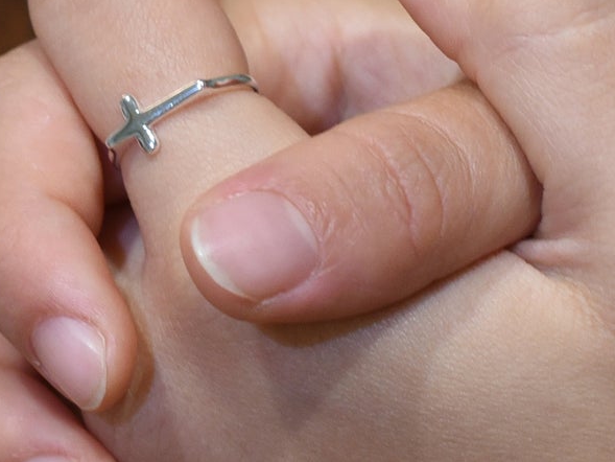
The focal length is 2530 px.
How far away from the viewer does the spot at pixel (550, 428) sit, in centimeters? 27.6
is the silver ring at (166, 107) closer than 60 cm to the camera Yes
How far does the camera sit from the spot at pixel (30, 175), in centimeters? 30.2
